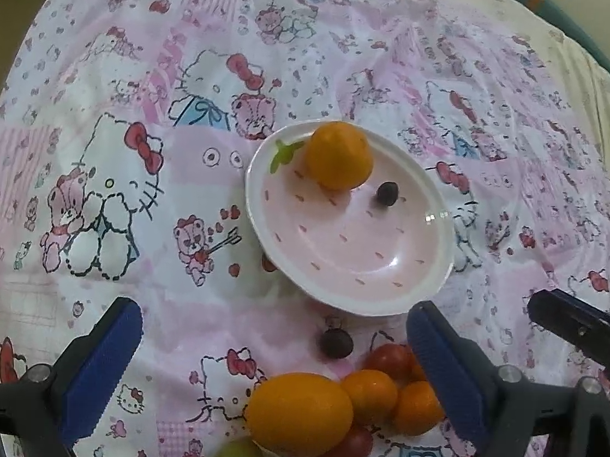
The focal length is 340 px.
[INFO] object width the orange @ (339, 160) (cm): 6.0
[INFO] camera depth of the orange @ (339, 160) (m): 0.279
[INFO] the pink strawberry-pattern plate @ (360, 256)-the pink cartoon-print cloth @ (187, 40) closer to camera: pink strawberry-pattern plate
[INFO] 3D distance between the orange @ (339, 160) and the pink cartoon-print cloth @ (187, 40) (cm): 24.2
